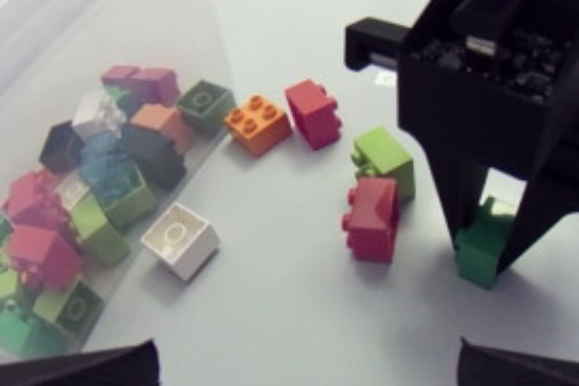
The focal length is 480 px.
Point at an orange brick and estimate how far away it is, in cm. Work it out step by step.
Location: (257, 121)
Edge pixels: (236, 142), (278, 109)
Apparent span = sqrt((278 - 236)^2 + (142 - 109)^2) = 53 px
Physical span ≈ 3.4 cm
Distance from the camera = focal length * physical span / apparent span = 480 * 3.4 / 53 = 30.8 cm
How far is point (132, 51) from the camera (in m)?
0.226
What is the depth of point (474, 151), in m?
0.119
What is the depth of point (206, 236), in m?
0.262
